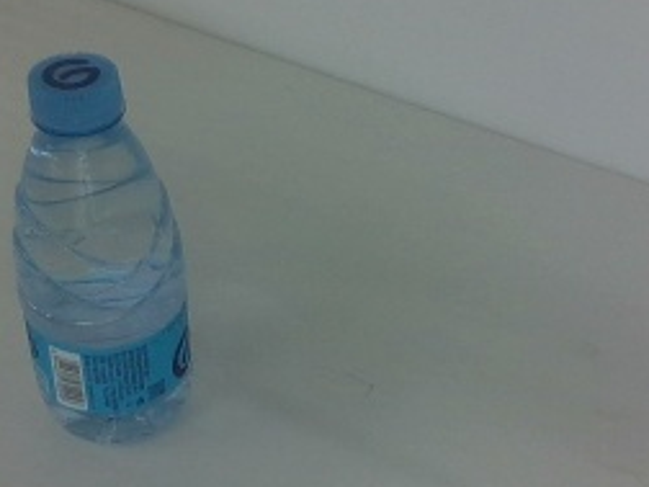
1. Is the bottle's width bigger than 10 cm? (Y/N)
N
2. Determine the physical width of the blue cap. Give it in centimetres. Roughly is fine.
3 cm
